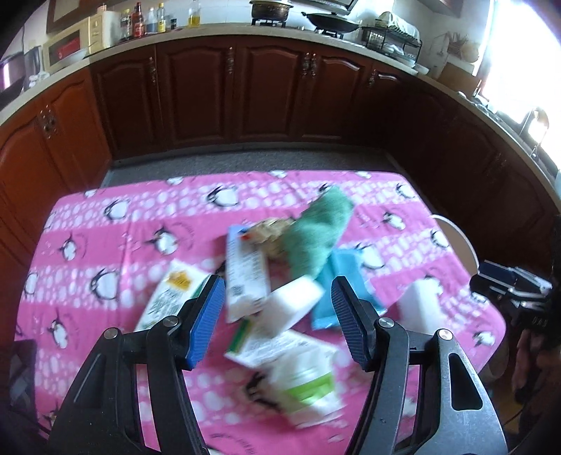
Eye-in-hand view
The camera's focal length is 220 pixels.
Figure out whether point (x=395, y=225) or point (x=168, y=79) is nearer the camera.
Point (x=395, y=225)

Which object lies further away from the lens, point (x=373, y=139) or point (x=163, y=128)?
Point (x=373, y=139)

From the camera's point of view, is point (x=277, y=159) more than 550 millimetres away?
Yes

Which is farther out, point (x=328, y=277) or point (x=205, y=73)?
Point (x=205, y=73)

